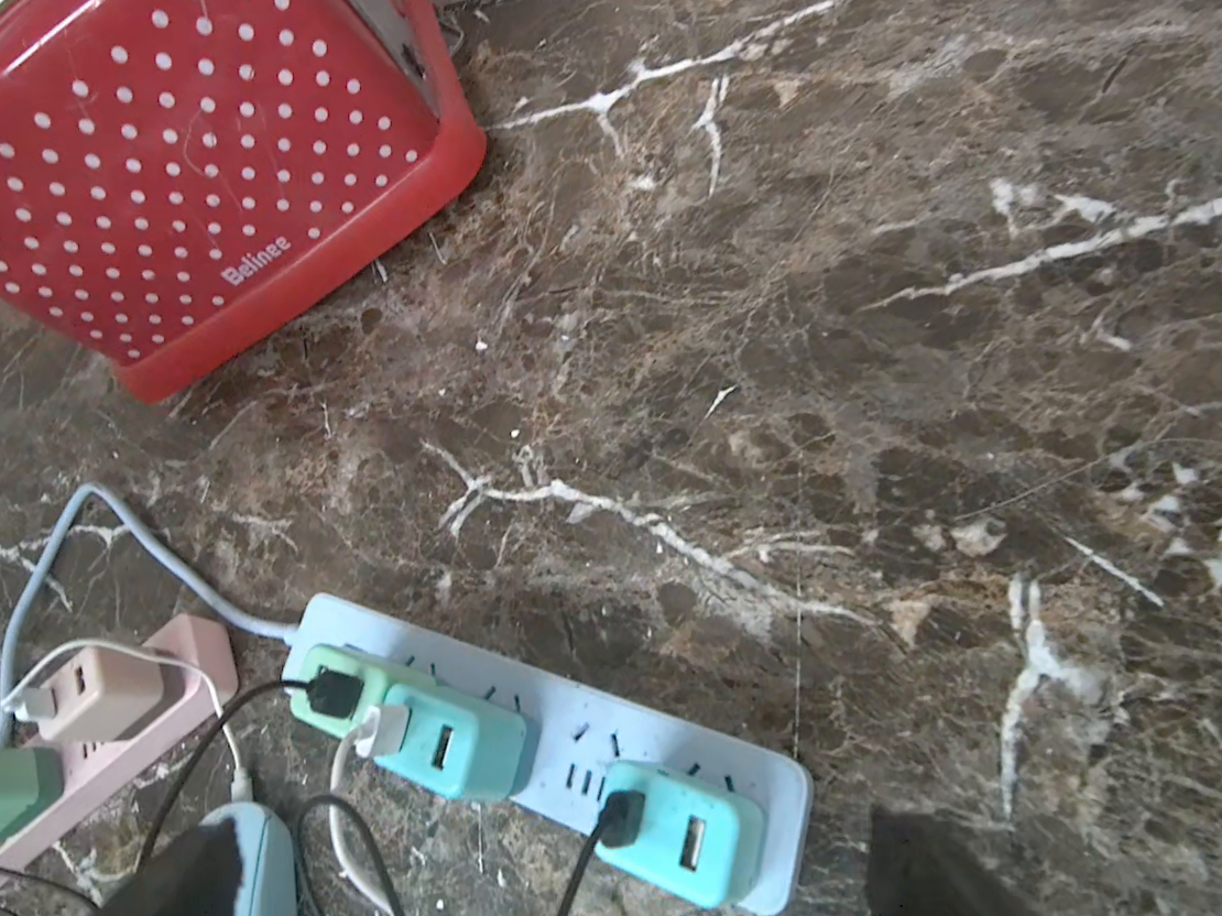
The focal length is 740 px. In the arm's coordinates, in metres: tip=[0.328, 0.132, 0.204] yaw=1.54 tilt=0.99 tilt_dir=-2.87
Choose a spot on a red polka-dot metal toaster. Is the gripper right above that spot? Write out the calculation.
Red polka-dot metal toaster: pixel (178, 160)
Where the gripper would land: (755, 845)
Error right in the image: about -0.239 m
Error up in the image: about 0.277 m
Image right, in the arm's axes = (cos(yaw), sin(yaw)) = (cos(1.54), sin(1.54)) = (0.031, 1.000)
Image up, in the arm's axes = (-sin(yaw), cos(yaw)) = (-1.000, 0.031)
Move = error right * image right + error up * image up = -0.239 * (0.031, 1.000) + 0.277 * (-1.000, 0.031) = (-0.284, -0.230) m
Target = tip + move = (0.328, 0.132) + (-0.284, -0.230) = (0.044, -0.098) m
Distance to move = sqrt((-0.284)^2 + (-0.230)^2) = 0.365 m
Lined up (within 0.02 m)? 0.365 >= 0.02, so no
